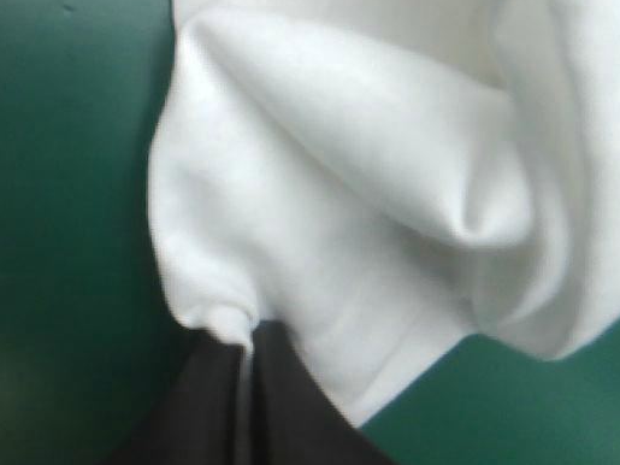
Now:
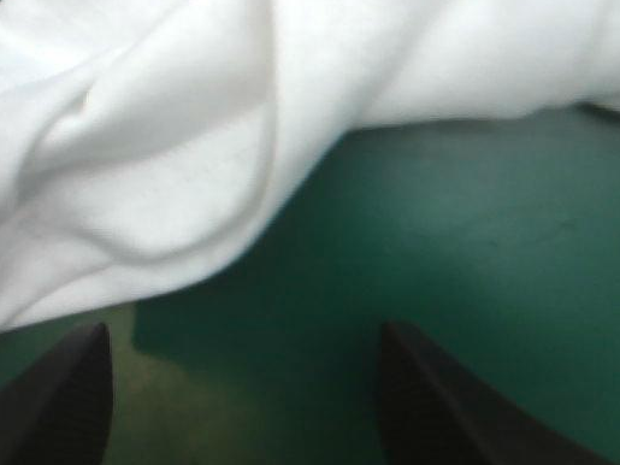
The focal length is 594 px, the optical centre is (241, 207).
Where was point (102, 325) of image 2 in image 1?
on the gripper
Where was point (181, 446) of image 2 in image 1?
out of view
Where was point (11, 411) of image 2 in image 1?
on the gripper
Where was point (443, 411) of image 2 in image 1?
on the gripper
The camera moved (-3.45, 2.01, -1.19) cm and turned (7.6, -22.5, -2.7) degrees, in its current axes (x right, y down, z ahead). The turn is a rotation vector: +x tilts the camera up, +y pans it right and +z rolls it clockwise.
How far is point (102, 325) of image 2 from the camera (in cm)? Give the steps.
Match in image 1: it moves with the camera, so can't triangulate
Depth by eye ≈ 11.4 cm
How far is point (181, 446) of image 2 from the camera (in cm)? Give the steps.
Match in image 1: out of view, so can't triangulate
Depth by eye ≈ 14.1 cm
